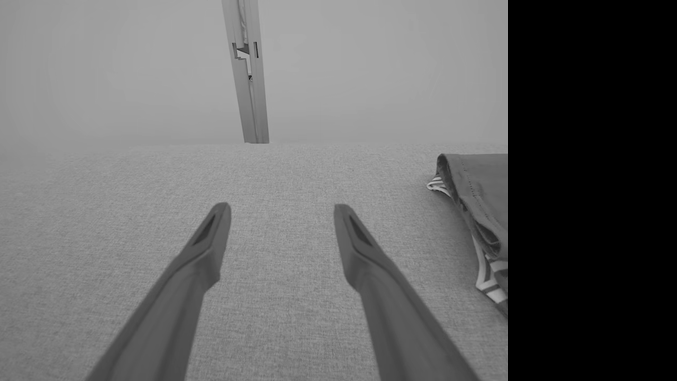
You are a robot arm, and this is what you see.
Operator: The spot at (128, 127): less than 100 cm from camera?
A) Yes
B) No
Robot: A
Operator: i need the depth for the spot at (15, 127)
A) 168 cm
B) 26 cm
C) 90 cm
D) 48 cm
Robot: C
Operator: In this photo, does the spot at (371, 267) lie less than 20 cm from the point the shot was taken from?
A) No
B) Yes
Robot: B
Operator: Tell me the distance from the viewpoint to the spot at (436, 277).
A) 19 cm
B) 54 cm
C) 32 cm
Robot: A
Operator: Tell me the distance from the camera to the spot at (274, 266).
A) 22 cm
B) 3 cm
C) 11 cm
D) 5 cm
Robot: A
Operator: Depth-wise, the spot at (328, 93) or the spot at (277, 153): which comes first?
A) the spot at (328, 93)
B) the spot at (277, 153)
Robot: B
